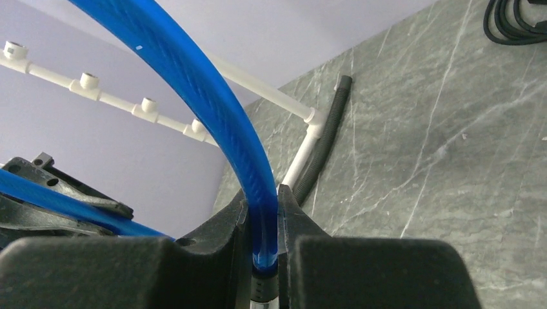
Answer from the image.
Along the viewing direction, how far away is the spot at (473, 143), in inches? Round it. about 13 in
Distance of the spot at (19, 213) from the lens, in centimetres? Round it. about 20 cm
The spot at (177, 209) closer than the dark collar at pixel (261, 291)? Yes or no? no
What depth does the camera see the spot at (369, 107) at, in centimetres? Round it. about 50 cm
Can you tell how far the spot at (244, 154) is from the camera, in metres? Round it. about 0.09 m
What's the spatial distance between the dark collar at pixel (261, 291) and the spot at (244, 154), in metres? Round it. about 0.06 m
